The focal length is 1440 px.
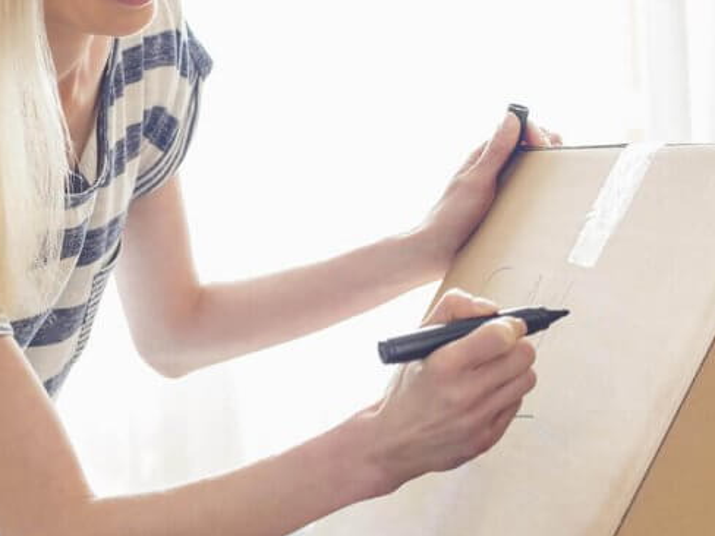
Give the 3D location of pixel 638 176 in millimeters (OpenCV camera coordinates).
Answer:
(152, -50, 773)

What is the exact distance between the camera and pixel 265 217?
170 centimetres

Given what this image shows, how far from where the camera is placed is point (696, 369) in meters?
0.63

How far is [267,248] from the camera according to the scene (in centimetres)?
170

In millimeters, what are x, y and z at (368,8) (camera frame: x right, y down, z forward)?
(12, -295, 1617)

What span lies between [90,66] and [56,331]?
0.65ft

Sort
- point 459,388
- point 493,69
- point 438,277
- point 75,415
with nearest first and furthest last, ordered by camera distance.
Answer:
1. point 459,388
2. point 438,277
3. point 493,69
4. point 75,415

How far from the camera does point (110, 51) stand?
3.58ft

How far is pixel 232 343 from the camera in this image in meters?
1.22

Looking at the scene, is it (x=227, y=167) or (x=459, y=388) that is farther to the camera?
(x=227, y=167)

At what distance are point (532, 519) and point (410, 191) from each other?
0.93 m

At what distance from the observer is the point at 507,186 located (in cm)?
99

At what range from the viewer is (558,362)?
0.76 metres

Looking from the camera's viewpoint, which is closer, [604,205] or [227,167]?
[604,205]

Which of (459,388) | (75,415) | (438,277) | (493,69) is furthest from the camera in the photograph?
(75,415)

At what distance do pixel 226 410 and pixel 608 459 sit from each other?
1124 mm

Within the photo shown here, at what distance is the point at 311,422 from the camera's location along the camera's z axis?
5.61 feet

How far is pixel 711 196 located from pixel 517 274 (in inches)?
7.7

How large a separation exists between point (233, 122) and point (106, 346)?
35 centimetres

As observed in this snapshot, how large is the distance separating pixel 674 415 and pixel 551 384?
13 centimetres

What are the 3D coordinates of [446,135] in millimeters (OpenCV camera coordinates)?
(99, -148, 1596)

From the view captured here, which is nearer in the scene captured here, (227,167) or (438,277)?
(438,277)

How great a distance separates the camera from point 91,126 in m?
1.08
